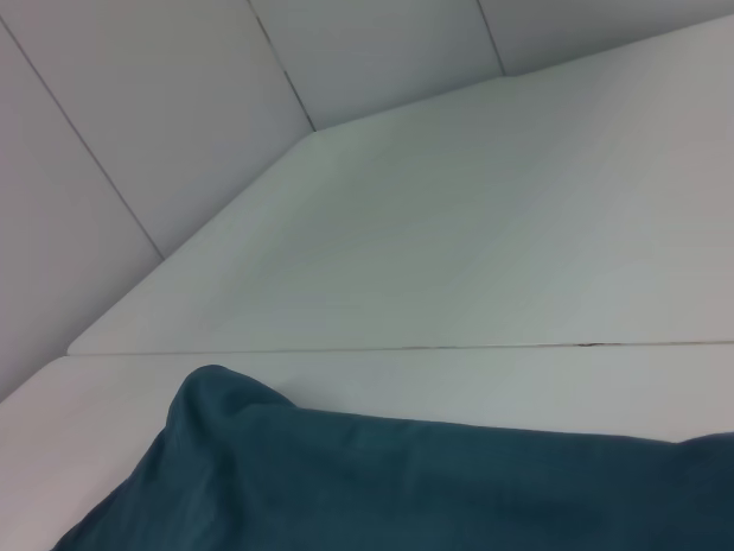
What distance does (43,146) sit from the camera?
939 millimetres

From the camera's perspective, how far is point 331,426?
43.7 centimetres

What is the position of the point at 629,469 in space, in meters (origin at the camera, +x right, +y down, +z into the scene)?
(0.116, 0.086, 0.319)

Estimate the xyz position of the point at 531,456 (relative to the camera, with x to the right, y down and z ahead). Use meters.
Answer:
(0.080, 0.088, 0.352)

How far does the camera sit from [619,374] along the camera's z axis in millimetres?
414

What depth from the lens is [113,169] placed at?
3.318ft

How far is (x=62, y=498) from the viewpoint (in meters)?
0.597

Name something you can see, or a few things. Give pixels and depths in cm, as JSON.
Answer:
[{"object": "shirt", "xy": [400, 489], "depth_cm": 38.2}]

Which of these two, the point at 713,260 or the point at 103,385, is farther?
the point at 103,385

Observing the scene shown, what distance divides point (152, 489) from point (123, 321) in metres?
0.421

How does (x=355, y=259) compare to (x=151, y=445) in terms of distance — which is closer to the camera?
(x=151, y=445)

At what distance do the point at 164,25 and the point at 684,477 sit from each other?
0.994 meters

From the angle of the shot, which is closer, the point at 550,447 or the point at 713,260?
the point at 550,447

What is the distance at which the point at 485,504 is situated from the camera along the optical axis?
1.129 feet

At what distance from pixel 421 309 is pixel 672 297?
0.642 feet

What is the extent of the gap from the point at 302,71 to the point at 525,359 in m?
0.864

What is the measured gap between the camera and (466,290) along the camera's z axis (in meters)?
0.571

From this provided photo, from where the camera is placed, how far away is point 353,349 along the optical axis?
57.6 cm
